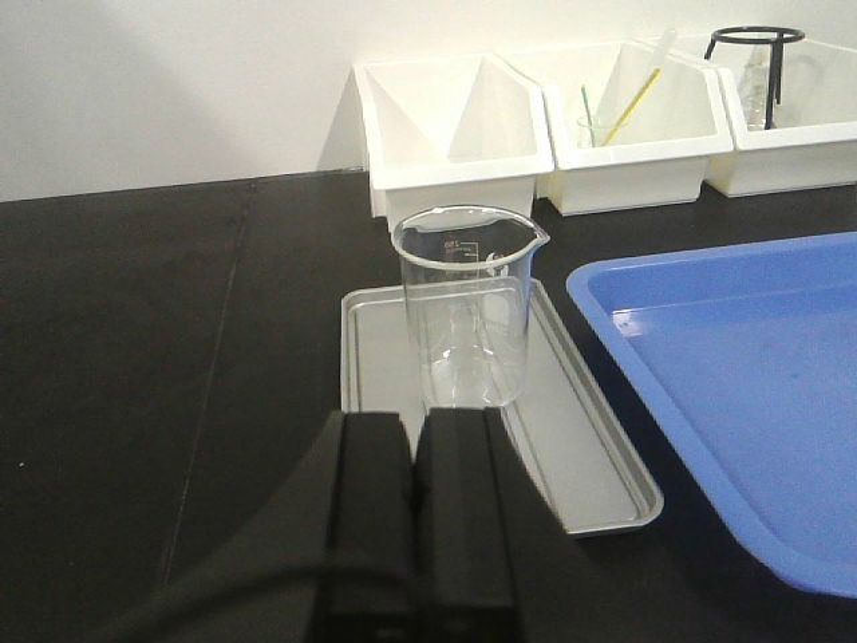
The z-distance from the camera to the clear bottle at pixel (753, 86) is 63.5 cm.
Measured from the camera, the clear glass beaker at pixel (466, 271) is 31.6 cm away.
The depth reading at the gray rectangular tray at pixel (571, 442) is 34.2 cm.
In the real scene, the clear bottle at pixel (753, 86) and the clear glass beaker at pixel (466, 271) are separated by 47.6 cm, point to point.
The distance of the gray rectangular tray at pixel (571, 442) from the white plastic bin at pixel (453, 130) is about 48.7 cm.
